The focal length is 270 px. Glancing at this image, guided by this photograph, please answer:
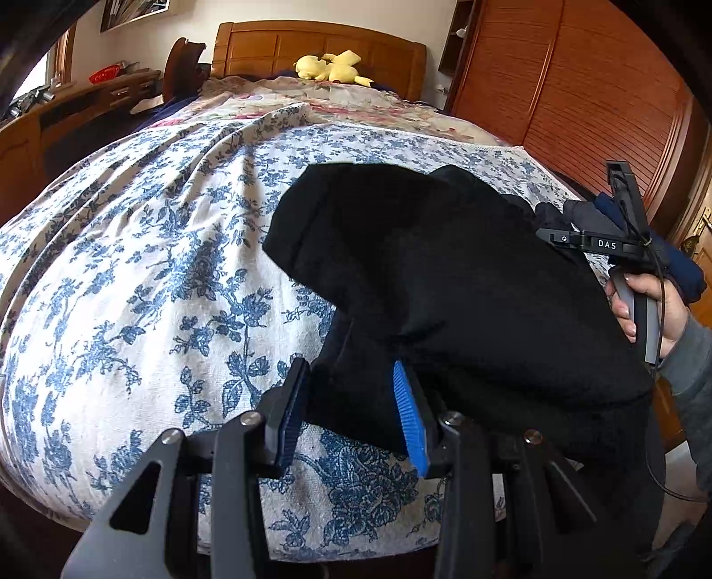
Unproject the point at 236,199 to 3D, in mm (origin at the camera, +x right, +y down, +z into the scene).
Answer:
(-121, -100, 252)

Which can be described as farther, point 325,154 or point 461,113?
point 461,113

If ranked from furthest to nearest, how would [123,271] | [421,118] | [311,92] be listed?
[311,92] > [421,118] > [123,271]

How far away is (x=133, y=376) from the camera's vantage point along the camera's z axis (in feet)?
0.331

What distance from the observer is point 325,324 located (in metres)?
0.158

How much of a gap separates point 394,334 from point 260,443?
0.079 metres

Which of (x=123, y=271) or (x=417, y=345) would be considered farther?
(x=123, y=271)

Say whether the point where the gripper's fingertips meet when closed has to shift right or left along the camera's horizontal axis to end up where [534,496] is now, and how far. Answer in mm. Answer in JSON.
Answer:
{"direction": "right", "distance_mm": 44}

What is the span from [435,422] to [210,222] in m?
0.253

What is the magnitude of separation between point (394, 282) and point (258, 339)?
0.078m

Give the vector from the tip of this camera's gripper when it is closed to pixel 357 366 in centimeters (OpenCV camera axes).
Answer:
(0.2, -0.3, -0.9)

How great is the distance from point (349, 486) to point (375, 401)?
41mm

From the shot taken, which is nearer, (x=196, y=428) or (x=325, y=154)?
(x=196, y=428)

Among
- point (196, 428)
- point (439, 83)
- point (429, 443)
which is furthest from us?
point (439, 83)

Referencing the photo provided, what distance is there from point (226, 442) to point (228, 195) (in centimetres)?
27.8

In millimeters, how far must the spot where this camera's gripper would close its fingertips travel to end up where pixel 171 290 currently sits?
126

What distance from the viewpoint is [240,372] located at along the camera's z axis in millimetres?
121

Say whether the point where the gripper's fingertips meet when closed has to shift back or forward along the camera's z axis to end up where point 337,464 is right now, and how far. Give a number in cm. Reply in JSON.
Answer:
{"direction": "back", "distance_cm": 2.8}

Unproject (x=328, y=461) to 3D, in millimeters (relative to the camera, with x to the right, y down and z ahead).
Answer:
(-11, 71, 103)

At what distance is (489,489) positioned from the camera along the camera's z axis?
4.6 centimetres

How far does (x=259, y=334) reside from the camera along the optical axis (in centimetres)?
14.3

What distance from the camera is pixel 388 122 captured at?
795 mm

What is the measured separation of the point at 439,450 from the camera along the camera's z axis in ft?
0.208

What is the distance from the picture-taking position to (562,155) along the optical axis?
2.485ft

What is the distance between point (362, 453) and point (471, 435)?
6.0 cm

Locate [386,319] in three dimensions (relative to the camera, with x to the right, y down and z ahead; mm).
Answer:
(15, 11, 128)

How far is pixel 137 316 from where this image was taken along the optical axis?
13.1 cm
